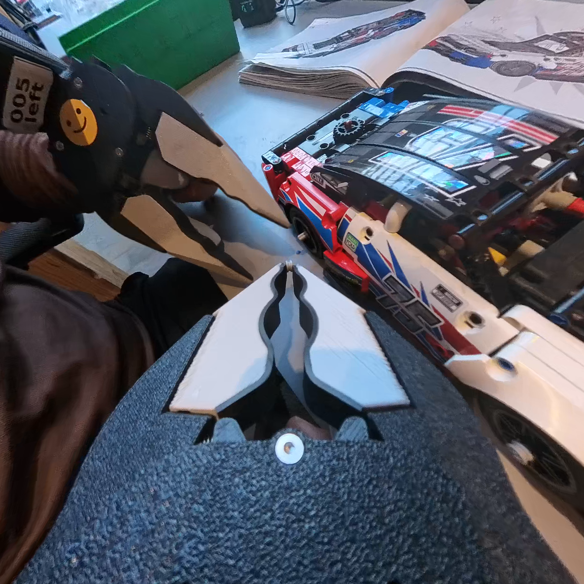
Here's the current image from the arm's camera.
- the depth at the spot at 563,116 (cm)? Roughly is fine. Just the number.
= 18
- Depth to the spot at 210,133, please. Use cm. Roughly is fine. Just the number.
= 15
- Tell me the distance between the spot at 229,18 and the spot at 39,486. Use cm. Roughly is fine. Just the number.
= 67
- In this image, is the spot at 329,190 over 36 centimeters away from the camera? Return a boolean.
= False
